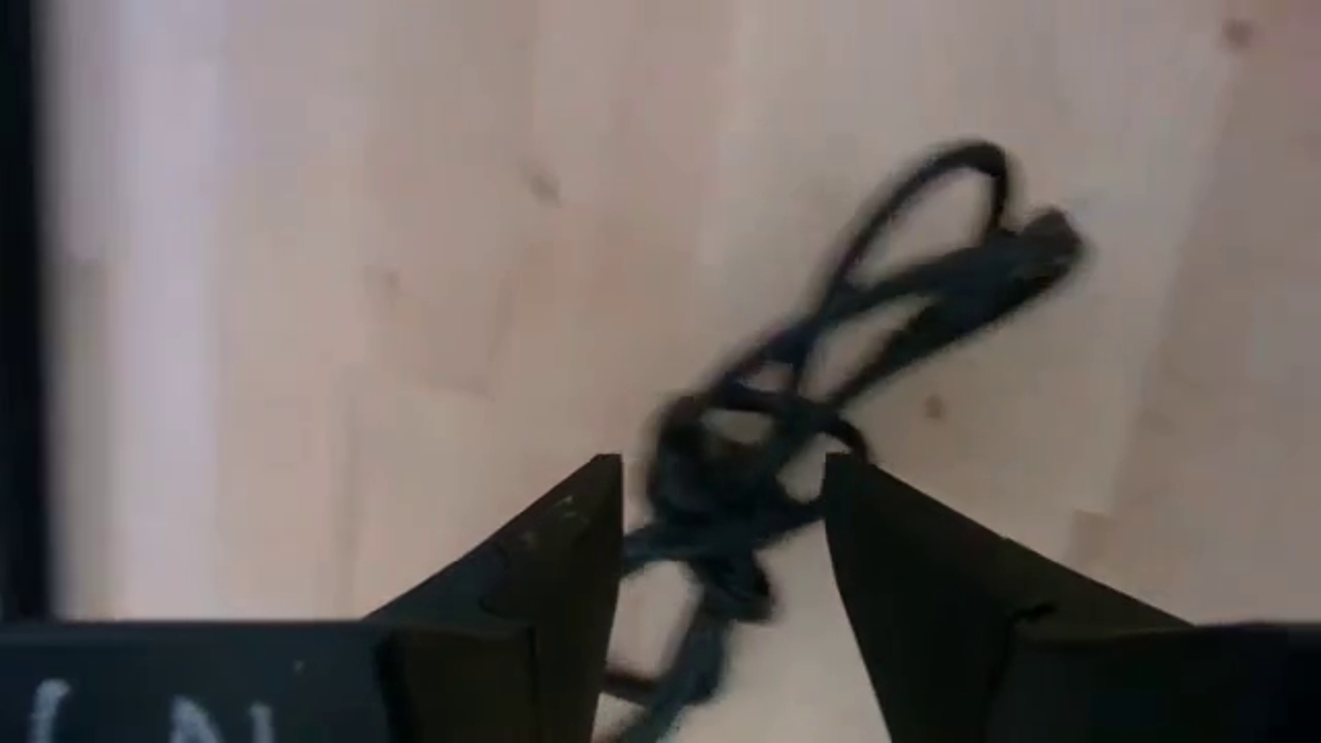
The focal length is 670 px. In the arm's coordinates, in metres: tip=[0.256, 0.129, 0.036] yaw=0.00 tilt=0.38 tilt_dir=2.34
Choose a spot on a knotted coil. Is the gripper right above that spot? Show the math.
Knotted coil: pixel (727, 446)
Spot straight below the gripper: (750, 465)
Offset right in the picture ≈ -0.005 m
Offset up in the picture ≈ 0.003 m
Picture right, in the arm's axes = (cos(yaw), sin(yaw)) = (cos(0.00), sin(0.00)) = (1.000, 0.000)
Picture up, in the arm's axes = (-sin(yaw), cos(yaw)) = (0.000, 1.000)
Move = offset right * picture right + offset up * picture up = -0.005 * (1.000, 0.000) + 0.003 * (0.000, 1.000) = (-0.005, 0.003) m
New position = tip + move = (0.256, 0.129) + (-0.005, 0.003) = (0.251, 0.132) m
Distance to move = sqrt((-0.005)^2 + 0.003^2) = 0.006 m
Lined up (within 0.02 m)? 0.006 < 0.02, so yes
